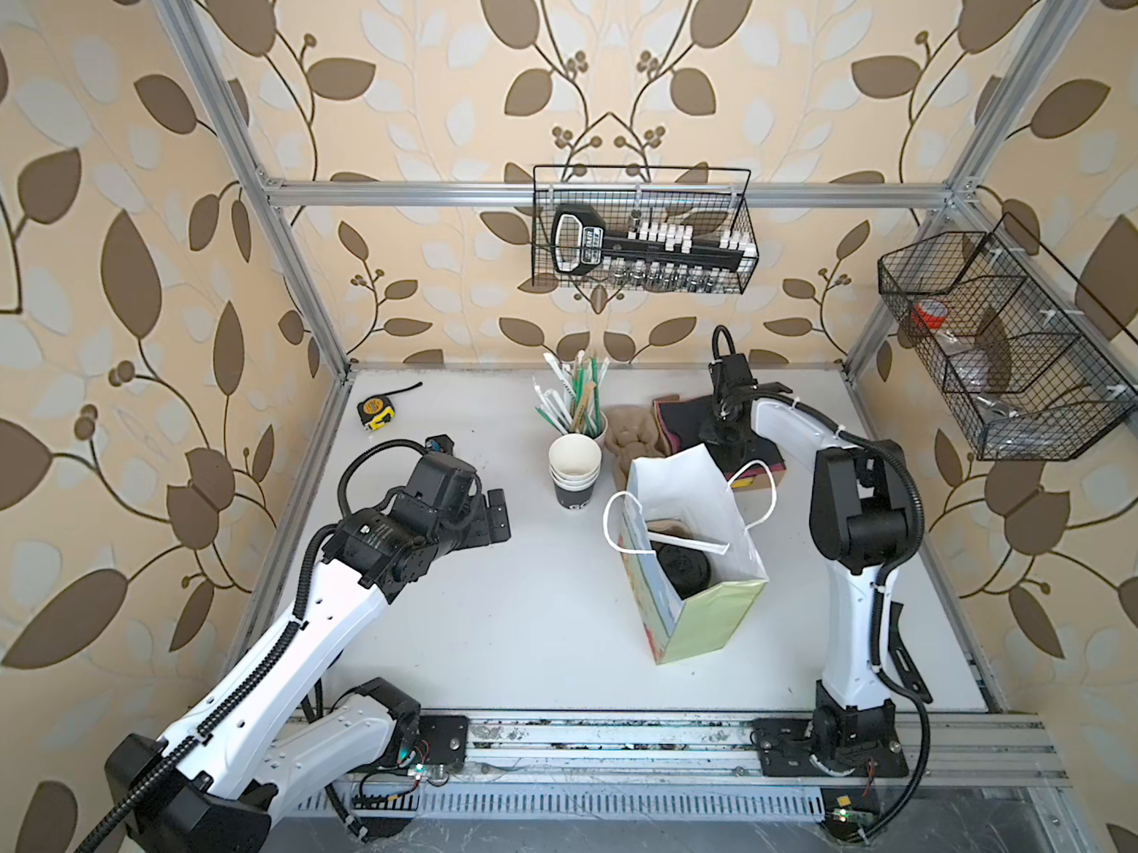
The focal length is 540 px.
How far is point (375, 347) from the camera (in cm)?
123.5
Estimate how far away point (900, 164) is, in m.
0.904
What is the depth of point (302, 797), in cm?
52.2
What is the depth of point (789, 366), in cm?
124.9
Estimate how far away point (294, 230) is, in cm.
101.0
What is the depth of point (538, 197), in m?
0.916
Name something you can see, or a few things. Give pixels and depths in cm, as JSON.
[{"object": "yellow black tape measure", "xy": [373, 412], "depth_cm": 111.0}, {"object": "pink cup with straws", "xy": [579, 410], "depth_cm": 93.4}, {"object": "black socket set tool", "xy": [581, 244], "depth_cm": 85.8}]
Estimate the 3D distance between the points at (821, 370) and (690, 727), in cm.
82.3
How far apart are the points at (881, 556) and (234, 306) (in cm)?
100.5
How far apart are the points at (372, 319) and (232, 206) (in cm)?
34.1
